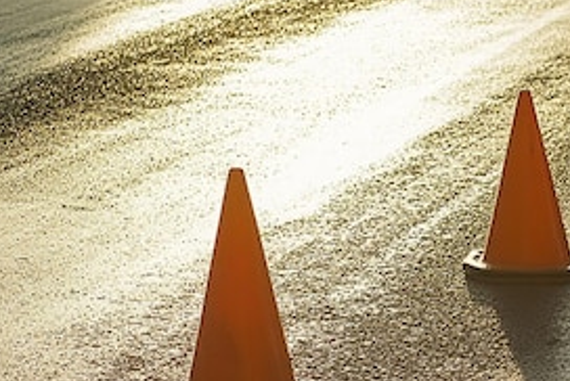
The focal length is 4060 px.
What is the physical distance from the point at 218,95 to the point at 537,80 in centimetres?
159

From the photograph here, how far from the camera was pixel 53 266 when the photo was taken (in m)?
13.9

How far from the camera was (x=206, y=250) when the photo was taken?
14.3 meters

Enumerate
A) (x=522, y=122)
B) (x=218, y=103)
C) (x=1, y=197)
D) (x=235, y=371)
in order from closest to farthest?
(x=235, y=371) → (x=522, y=122) → (x=1, y=197) → (x=218, y=103)

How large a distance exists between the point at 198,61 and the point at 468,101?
2.68 m

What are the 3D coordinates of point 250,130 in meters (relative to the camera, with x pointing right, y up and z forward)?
(-0.15, 0.27, 18.17)

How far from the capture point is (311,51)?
22012 millimetres

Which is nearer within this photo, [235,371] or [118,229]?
[235,371]

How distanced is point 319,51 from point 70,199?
21.0ft

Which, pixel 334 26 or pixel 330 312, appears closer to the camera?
pixel 330 312

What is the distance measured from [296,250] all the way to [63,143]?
147 inches

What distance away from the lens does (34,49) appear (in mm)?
22050

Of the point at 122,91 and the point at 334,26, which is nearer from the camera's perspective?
the point at 122,91

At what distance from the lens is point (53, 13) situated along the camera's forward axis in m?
24.3

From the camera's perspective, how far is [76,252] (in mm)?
14258

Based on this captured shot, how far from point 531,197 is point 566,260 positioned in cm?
25

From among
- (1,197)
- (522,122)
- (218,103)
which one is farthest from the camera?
(218,103)

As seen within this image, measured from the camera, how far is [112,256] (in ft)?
46.5

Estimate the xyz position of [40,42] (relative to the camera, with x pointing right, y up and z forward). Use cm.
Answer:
(-134, 81, 2244)

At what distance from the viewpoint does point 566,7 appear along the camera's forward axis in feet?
80.3

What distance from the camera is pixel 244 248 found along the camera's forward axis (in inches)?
430

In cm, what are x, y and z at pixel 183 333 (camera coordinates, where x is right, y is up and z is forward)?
(-31, -44, 1236)

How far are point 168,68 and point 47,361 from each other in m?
9.26
